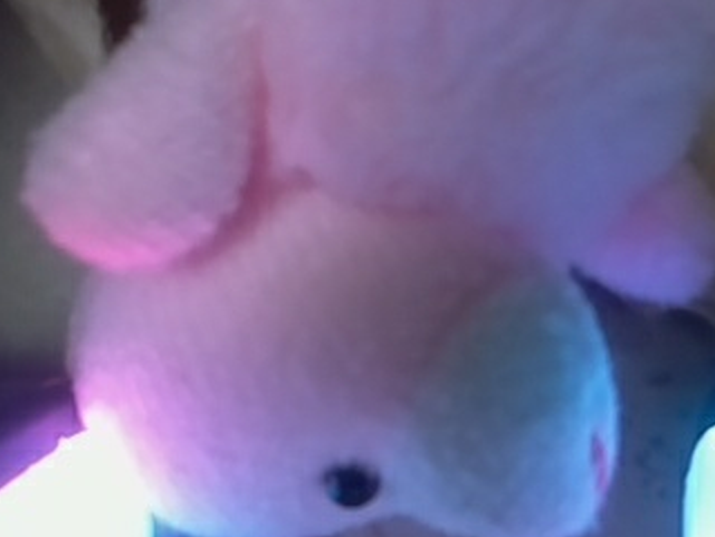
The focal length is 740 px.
Depth reading at the point at (640, 450) in cm?
Answer: 8.4 cm.
What is the direct line distance between the point at (25, 81) and the point at (673, 312) in cm?
Answer: 7.8 cm.
How far from the camera would you say the point at (675, 377) is in cm?
Answer: 8.3 cm.
